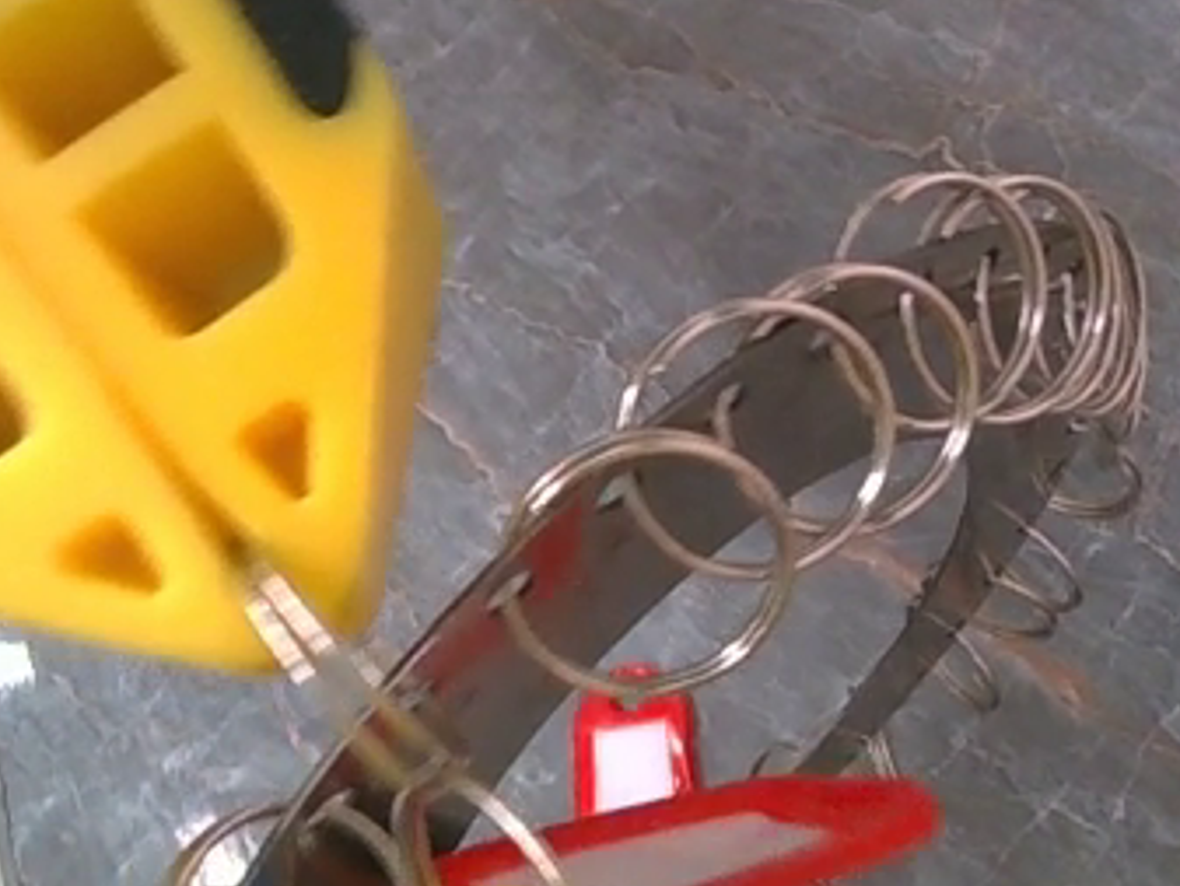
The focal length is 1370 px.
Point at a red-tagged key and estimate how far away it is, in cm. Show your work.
Pixel: (632, 747)
Endpoints: (576, 756), (695, 750)
Size in pixels = sqrt((695 - 576)**2 + (756 - 750)**2) = 119 px
Actual size ~ 2.2 cm
Depth = focal length * actual size / size in pixels = 1370 * 2.2 / 119 = 25.3 cm
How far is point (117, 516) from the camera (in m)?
0.09
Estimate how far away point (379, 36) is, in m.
0.37
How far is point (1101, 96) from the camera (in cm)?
31.1
